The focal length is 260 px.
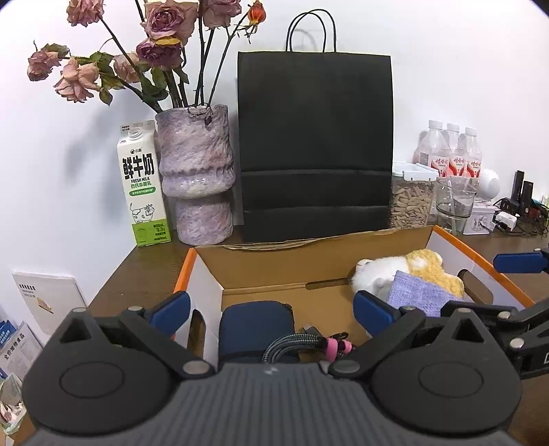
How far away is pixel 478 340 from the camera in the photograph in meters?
0.063

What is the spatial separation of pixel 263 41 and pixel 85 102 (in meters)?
0.426

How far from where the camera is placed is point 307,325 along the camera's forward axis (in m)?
0.263

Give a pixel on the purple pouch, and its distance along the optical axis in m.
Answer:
(420, 292), 0.202 m

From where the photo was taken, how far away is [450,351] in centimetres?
5.5

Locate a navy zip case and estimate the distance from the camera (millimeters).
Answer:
(256, 331), 213 millimeters

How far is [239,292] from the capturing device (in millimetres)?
315

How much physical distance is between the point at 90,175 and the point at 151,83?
0.997 feet

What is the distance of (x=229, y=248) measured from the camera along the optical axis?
295 mm

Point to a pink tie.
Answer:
[331, 349]

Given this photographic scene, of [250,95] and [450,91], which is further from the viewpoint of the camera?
[450,91]

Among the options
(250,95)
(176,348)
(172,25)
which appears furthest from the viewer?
(250,95)

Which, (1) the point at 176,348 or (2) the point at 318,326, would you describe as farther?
(2) the point at 318,326

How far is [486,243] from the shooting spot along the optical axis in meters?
0.392

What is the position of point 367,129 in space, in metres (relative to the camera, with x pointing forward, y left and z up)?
(0.371, -0.154, 0.161)

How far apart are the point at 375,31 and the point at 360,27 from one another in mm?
35

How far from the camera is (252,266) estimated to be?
307 millimetres

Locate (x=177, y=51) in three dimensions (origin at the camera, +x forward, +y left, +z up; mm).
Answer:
(257, 123, 232)

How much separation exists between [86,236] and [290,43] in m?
0.669

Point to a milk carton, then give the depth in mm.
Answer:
[142,185], 416 mm

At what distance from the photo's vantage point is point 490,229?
419mm

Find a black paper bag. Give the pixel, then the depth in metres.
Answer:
(316, 147), 0.390 metres

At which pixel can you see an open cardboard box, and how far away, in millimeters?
(275, 268), 311 millimeters
